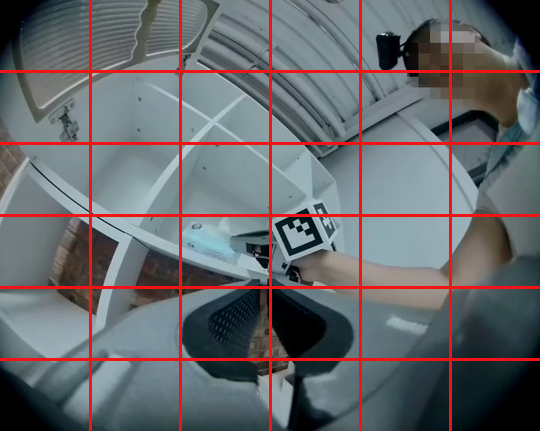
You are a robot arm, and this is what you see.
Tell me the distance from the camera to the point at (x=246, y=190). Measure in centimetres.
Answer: 53.3
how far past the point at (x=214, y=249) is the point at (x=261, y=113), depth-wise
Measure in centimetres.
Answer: 26.3
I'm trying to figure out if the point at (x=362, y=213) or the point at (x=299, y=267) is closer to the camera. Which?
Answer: point at (x=299, y=267)
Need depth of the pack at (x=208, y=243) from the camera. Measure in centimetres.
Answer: 26.7
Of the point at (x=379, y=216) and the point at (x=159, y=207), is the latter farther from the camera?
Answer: No.
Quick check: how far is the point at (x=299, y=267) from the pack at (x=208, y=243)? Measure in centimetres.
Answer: 18.9
